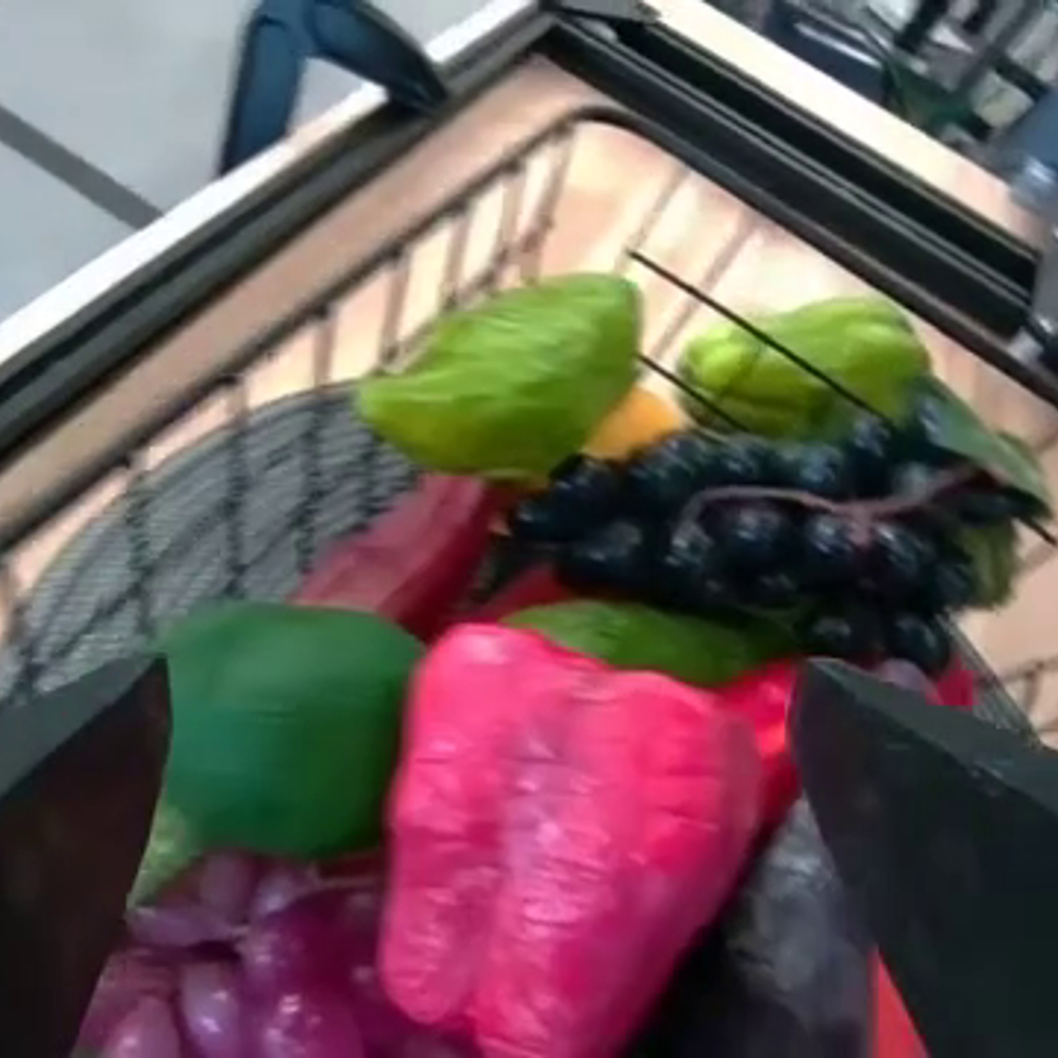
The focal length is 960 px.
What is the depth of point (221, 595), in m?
0.287
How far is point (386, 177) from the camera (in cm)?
43.4
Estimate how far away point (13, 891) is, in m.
0.071
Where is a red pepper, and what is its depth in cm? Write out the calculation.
Pixel: (574, 803)
Edge pixels: (393, 806), (714, 911)
Size in the image = sqrt((714 - 393)**2 + (911 - 806)**2) = 338 px
Real size ~ 5.4 cm
Depth = focal length * real size / size in the image = 960 * 5.4 / 338 = 15.3 cm
